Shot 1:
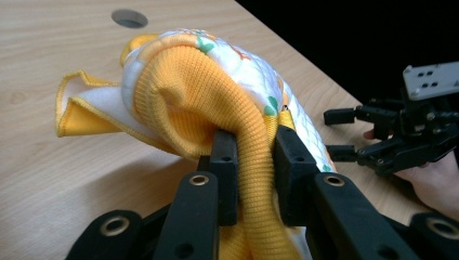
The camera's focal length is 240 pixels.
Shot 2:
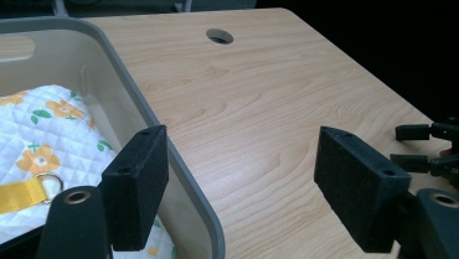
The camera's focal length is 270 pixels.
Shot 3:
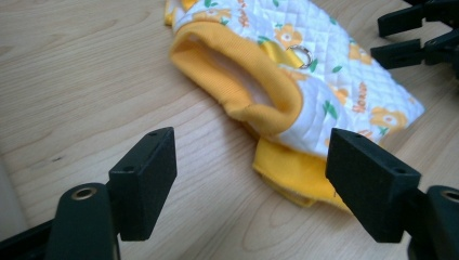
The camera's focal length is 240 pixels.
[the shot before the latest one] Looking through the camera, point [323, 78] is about 47.4 cm away.
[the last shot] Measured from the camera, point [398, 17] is 25.7 cm away.
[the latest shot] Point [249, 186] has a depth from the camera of 15.2 cm.
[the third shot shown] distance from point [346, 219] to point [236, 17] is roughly 16.5 cm
